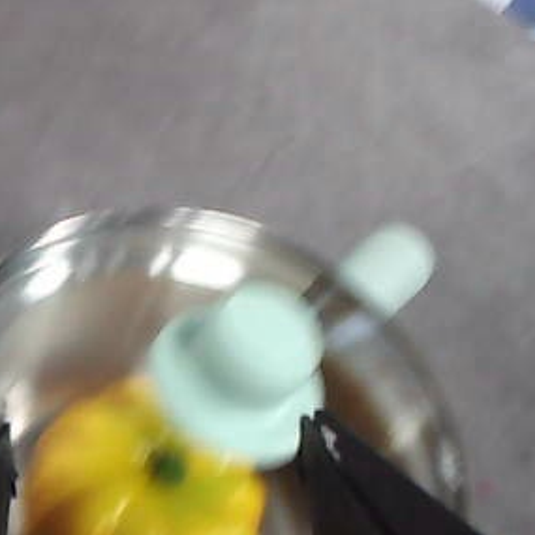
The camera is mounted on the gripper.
In a pixel editor, which arrow, left or right, would you hold to drag a marker placed on the pumpkin over to the lid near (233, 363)?
Answer:
Right
Rotate this picture by 180°. Which side is the lid on relative to the pumpkin, right or left?
Answer:
Left
